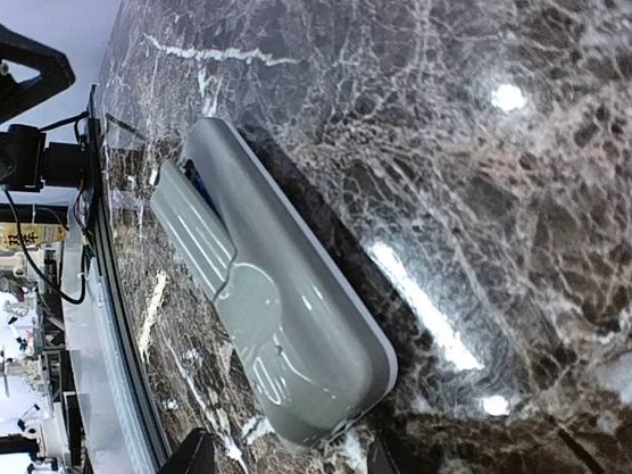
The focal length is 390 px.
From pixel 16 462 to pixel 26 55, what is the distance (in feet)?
12.080

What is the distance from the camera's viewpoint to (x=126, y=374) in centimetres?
30.5

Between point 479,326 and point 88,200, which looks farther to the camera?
point 88,200

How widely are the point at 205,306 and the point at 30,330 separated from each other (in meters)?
3.528

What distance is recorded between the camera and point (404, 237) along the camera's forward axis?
98 mm

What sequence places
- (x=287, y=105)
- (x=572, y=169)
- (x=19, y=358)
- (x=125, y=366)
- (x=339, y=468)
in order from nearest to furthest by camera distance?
(x=572, y=169)
(x=339, y=468)
(x=287, y=105)
(x=125, y=366)
(x=19, y=358)

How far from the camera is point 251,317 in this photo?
10.8 centimetres

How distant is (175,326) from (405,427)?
0.525ft

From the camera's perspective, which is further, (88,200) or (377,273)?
(88,200)

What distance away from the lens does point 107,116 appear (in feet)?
1.387

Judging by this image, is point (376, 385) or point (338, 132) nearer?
point (376, 385)

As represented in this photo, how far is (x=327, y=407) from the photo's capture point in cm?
8.8

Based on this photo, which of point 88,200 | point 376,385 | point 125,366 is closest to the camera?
point 376,385

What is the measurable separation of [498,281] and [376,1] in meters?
0.088

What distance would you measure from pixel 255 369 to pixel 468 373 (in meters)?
0.058

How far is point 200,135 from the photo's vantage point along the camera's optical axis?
0.147m

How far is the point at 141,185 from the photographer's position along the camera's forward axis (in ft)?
0.904

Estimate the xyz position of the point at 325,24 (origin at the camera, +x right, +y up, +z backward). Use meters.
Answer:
(0.004, 0.074, -0.122)

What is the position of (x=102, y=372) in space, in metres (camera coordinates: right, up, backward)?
(-0.246, -0.156, -0.386)

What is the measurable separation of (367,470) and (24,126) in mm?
522

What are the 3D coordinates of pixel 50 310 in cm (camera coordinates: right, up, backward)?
(-229.6, -63.0, -279.2)

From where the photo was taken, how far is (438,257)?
0.295 ft

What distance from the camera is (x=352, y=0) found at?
11.2 centimetres
